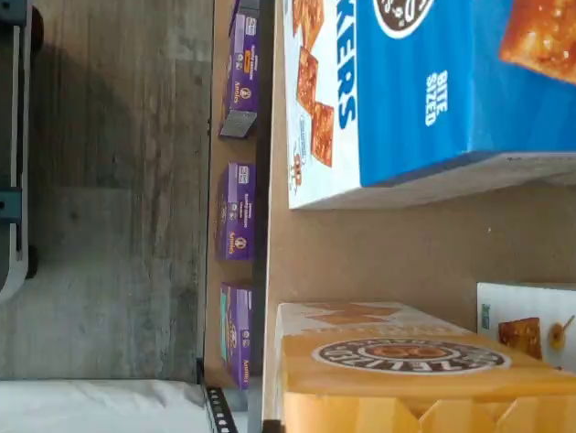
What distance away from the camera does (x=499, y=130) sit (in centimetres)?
12.9

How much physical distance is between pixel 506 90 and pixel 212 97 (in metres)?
0.910

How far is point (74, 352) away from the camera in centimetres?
97.9

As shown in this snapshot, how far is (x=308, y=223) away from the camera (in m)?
0.337

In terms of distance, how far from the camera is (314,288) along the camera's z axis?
0.334 metres

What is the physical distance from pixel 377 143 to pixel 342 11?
6.8 centimetres

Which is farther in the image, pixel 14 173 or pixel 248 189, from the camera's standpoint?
pixel 248 189

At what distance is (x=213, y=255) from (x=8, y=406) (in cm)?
41.5

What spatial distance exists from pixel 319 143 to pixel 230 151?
74.4 centimetres

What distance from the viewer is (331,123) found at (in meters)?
0.239

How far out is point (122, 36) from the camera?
1039 millimetres

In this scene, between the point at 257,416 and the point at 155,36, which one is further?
the point at 155,36

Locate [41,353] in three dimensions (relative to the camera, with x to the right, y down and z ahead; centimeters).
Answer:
(-42.9, 23.9, 96.8)

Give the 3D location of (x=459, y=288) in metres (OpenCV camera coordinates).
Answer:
(0.110, 0.047, 0.354)

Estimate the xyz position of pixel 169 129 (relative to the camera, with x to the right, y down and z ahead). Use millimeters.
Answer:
(-222, -163, 1043)

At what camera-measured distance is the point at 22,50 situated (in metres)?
0.723

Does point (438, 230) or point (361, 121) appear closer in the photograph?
point (361, 121)

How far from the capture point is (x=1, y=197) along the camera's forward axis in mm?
645

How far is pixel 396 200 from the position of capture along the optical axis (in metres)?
0.287

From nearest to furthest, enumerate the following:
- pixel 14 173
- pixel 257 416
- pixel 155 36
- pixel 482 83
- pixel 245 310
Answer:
1. pixel 482 83
2. pixel 257 416
3. pixel 14 173
4. pixel 245 310
5. pixel 155 36

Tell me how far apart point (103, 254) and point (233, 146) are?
12.00 inches

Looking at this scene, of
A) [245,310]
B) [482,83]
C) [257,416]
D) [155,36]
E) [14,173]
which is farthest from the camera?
[155,36]

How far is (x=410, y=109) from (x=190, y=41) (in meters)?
0.975
